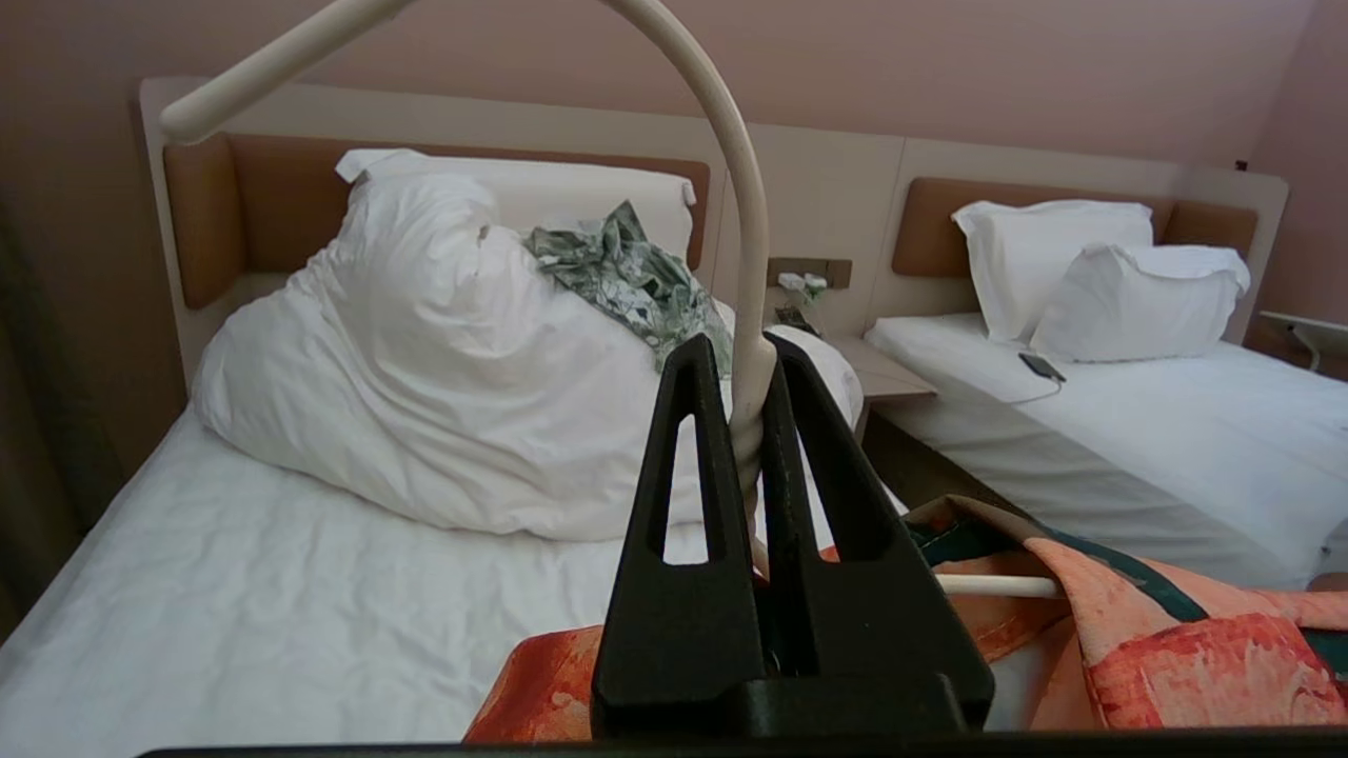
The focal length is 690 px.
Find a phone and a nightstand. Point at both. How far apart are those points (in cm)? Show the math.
Phone: at (1041, 366), depth ~ 179.8 cm
Nightstand: at (891, 385), depth ~ 181.4 cm
Offset in the image plane ~ 39.4 cm
Depth offset = 181.4 - 179.8 = 1.6 cm
Straight-line distance = sqrt(offset in the image plane**2 + depth offset**2) = sqrt(39.4**2 + 1.6**2) = 39.4 cm
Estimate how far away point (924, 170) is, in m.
2.02
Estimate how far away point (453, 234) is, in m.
0.99
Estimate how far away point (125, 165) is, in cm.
130.6
